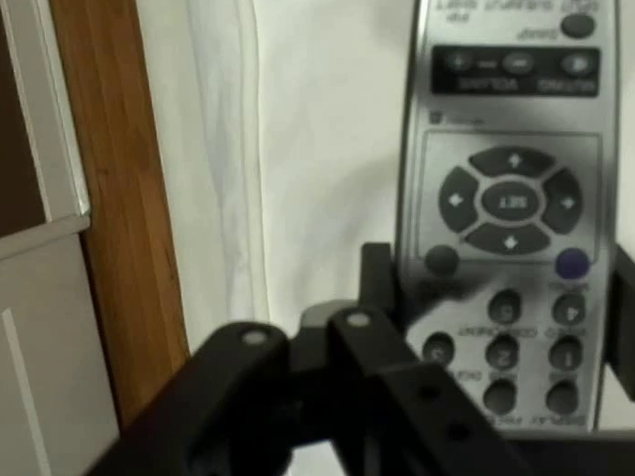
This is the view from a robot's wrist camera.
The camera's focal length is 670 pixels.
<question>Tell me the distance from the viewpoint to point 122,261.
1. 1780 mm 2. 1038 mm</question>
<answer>1.</answer>
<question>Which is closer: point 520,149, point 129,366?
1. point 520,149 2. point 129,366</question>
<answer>1.</answer>
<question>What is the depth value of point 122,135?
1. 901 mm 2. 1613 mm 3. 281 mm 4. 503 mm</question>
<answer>2.</answer>
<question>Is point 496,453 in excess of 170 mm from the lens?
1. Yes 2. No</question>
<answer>2.</answer>
